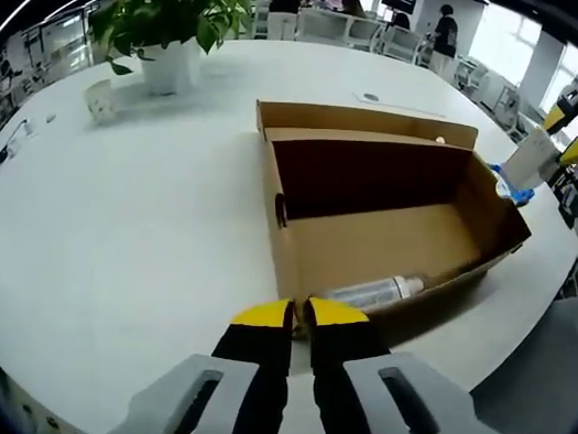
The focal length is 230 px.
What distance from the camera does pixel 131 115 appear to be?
0.368 metres

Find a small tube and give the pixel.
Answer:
[370, 291]

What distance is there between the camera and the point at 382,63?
0.767m

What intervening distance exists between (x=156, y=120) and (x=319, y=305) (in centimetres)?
42.6

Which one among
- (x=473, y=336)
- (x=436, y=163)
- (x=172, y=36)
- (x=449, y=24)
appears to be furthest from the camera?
(x=449, y=24)

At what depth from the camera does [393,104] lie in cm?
49.2

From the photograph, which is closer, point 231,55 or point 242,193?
point 242,193

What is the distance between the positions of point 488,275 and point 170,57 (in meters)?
0.668

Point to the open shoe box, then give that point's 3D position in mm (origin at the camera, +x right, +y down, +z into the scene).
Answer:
[381,216], at (113, 1, 269)

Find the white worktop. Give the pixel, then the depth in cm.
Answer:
(106,221), 22.7 cm

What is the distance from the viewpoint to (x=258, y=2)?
190.7cm

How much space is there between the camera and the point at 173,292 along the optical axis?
0.196 meters

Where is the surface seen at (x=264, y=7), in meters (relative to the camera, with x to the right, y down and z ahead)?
(-0.335, -2.466, 1.910)

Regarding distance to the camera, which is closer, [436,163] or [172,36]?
[436,163]

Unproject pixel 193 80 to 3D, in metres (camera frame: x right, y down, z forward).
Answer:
(-0.226, -0.306, 0.436)

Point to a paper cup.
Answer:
(100, 100)

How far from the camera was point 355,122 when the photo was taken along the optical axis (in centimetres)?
35.3

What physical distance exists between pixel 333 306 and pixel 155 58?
19.95 inches

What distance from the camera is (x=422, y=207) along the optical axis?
0.939ft

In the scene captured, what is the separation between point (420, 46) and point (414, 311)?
386.2 cm

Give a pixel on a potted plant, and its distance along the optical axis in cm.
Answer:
[170,18], 25.0 cm

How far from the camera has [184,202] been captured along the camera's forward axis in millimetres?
259
